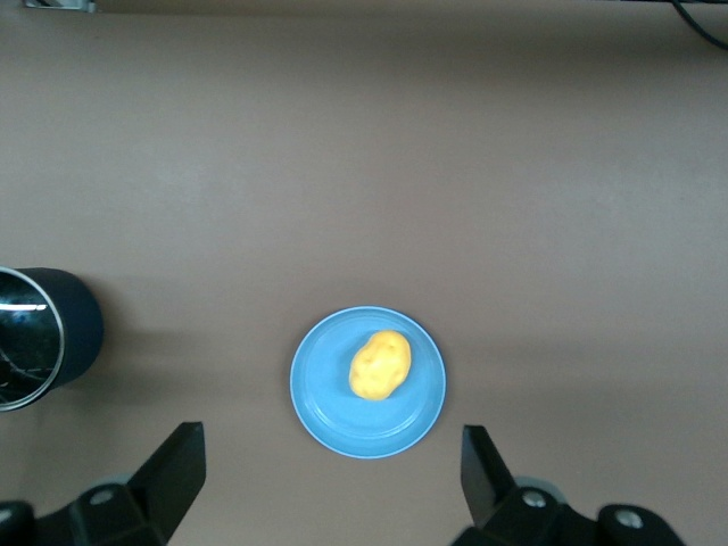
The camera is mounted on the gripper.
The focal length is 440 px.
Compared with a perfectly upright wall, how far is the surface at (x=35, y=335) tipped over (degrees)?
84°
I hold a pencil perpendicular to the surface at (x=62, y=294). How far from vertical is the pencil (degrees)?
88°
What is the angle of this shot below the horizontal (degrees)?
86°
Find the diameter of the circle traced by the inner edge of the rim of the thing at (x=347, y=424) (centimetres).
18.0 cm
